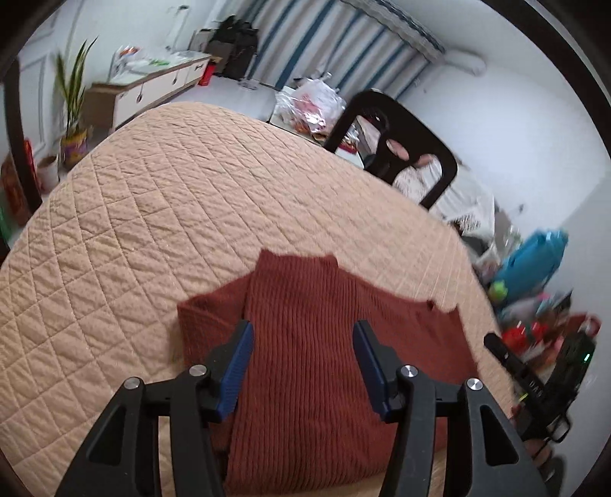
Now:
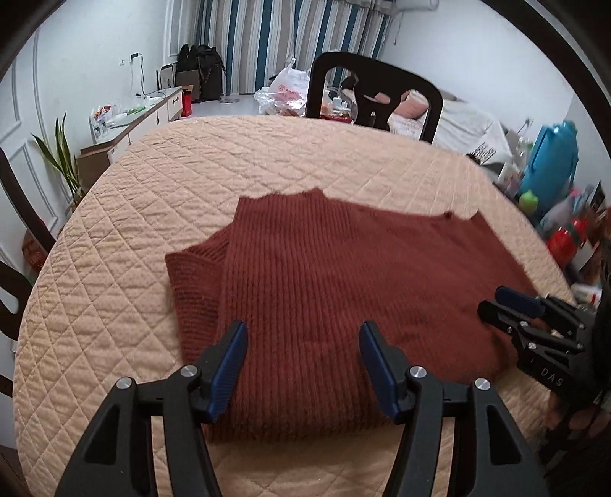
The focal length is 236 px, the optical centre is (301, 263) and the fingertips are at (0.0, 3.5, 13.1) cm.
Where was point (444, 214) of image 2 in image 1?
[427, 302]
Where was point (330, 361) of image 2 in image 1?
[326, 438]
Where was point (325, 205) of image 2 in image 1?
[337, 279]
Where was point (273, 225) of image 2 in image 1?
[291, 295]
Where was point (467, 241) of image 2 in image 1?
[440, 335]
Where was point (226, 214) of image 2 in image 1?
[239, 257]
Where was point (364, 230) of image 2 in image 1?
[364, 312]
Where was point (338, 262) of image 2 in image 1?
[341, 347]
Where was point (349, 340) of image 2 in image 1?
[342, 423]
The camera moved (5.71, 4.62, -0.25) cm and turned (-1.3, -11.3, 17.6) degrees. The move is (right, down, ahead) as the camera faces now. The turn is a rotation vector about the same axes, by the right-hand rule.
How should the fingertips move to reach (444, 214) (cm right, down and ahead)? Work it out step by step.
Same point in image 1: (427, 302)
Lens distortion: large, but it has little effect on this depth
Corrected for the turn = (427, 302) rotated by (1.3, 11.3, -17.6) degrees = (500, 248)
Shift in x = 500 - 444 = 56 px
Pixels from centre = 500 - 301 = 199 px
Depth = (focal length * move right - pixels from centre * move ahead) / shift = (236 * 5.71 - 199 * (-0.25)) / 56 = (1347.56 - (-49.75)) / 56 = 1397.31 / 56 = 25.0 cm
Right of the camera ~ 17.8 cm
Down from the camera ~ -6.0 cm
Offset = (right, down, depth) - fingertips = (17.8, -6.0, 25.0) - (0.0, 3.5, 13.1) = (17.8, -9.5, 11.9) cm
Between the fingers? no
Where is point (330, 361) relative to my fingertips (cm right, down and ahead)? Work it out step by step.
Same point in image 1: (326, 438)
Lens distortion: too large to triangulate
Estimated depth ~ 12.0 cm
Right of the camera ~ 1.6 cm
Down from the camera ~ 5.3 cm
Offset = (right, down, depth) - fingertips = (1.6, 5.3, 12.0) - (0.0, 3.5, 13.1) = (1.6, 1.8, -1.1) cm
Between the fingers? maybe
